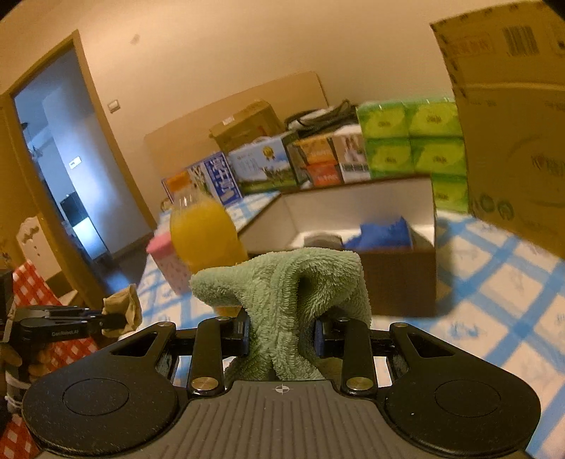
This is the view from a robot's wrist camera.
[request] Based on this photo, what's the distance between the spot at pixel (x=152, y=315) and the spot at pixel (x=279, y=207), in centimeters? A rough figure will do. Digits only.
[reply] 40
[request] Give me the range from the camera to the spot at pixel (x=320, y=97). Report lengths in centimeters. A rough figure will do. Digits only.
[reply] 177
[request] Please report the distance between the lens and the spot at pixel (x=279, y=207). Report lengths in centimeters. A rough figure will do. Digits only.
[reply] 60
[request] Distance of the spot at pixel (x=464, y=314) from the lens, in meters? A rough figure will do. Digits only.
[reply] 0.29
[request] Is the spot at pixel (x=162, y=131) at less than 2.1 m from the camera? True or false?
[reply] True
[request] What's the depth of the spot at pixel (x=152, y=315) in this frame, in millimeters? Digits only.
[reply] 563
